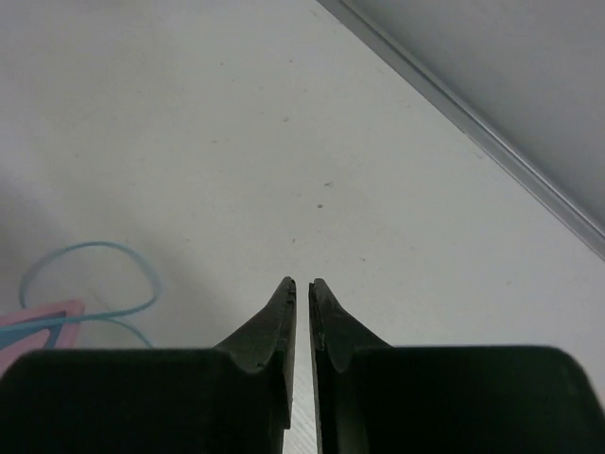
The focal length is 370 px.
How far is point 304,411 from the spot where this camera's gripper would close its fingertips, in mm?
218

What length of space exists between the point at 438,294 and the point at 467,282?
0.04 meters

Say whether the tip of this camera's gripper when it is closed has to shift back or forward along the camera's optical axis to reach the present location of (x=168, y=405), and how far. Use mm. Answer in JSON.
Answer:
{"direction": "back", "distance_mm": 117}

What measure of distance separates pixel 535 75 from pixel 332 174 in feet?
0.85

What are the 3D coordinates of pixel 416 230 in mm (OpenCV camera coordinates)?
(122, -1, 396)

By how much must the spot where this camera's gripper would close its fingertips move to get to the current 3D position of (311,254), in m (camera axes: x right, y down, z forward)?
(0.011, 0.000, 0.218)

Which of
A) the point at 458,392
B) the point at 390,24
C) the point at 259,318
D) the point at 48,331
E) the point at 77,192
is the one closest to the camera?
the point at 458,392

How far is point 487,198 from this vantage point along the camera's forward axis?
425 millimetres

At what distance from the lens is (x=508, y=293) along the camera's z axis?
0.39 meters

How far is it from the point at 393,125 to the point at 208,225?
243 mm

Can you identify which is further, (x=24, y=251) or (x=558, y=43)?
(x=558, y=43)

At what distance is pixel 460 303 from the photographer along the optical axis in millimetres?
379

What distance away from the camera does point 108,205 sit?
1.133 ft

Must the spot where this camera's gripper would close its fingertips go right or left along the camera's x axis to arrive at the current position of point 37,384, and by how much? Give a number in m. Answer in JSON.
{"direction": "left", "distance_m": 0.021}

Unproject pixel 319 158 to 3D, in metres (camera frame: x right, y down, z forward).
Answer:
(0.019, -0.079, 0.402)

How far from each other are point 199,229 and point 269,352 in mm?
293

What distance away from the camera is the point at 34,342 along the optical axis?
30.1 cm

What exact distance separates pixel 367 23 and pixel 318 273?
359 mm

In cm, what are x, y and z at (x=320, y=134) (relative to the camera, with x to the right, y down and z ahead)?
(2.1, -10.7, 41.1)

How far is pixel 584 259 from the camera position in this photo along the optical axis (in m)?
0.43

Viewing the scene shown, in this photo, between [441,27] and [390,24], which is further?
[390,24]

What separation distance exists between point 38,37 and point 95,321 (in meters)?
0.30

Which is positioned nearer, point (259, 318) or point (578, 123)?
point (259, 318)

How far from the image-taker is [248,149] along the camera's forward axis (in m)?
0.39

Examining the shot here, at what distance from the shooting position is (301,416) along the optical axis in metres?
0.32

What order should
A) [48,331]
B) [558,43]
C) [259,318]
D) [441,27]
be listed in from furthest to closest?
[441,27]
[558,43]
[48,331]
[259,318]

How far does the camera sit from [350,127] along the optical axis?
0.42 m
